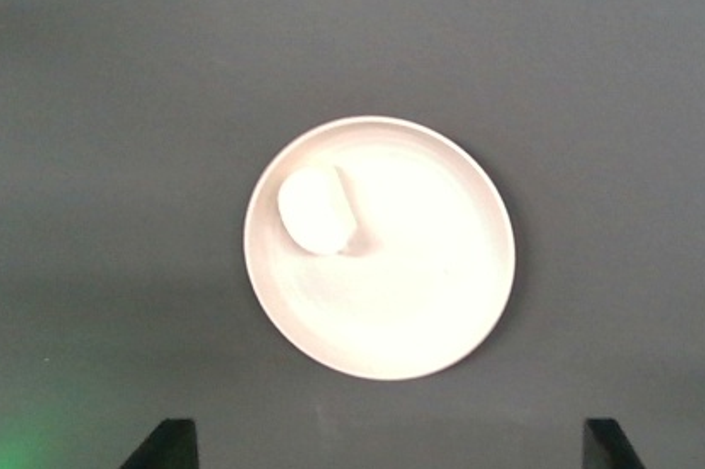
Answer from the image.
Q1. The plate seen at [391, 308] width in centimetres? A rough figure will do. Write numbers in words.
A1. Twenty centimetres.

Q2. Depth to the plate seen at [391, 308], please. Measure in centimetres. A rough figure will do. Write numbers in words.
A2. Forty-nine centimetres.

